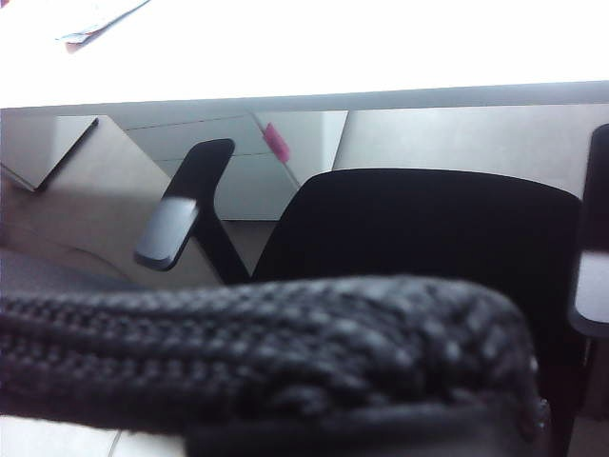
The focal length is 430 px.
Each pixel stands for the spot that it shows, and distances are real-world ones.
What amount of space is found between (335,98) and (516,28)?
0.182 meters

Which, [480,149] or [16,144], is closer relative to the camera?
[480,149]

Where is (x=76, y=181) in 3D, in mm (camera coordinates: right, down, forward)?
(-1172, -230, 2185)

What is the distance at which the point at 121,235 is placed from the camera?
181.9 cm

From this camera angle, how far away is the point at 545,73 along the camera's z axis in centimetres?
36.7

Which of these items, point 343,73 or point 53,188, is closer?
point 343,73

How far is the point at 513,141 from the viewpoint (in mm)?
1320

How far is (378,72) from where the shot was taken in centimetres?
44.9

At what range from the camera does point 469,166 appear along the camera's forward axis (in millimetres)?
1328

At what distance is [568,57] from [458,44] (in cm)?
10.1

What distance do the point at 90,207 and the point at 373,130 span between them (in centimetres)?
134.9

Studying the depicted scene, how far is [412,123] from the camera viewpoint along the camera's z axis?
1509 millimetres

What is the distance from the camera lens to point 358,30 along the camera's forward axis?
1.652ft

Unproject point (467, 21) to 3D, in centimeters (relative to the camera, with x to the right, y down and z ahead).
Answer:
(16.0, -20.8, 44.0)

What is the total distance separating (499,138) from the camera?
1.345 m

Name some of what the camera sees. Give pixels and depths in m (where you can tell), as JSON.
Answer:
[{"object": "armrest", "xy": [182, 214]}, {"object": "white table", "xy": [332, 47], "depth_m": 0.504}, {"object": "pink tag", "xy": [278, 144]}, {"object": "seat", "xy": [428, 228]}, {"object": "chair", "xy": [265, 343]}]

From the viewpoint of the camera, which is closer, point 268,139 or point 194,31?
point 194,31

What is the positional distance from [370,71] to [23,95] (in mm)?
675
